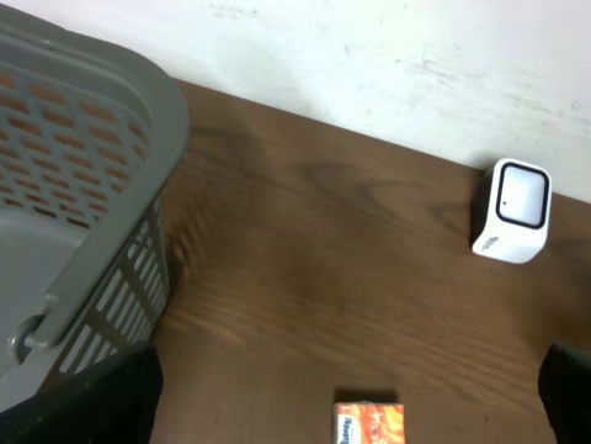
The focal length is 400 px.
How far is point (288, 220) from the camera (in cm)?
53.1
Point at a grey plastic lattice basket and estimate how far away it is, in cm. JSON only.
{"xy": [69, 119], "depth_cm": 29.7}
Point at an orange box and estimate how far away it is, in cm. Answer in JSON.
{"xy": [371, 423], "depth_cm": 40.4}
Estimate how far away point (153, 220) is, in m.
0.29
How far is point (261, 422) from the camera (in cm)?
41.1
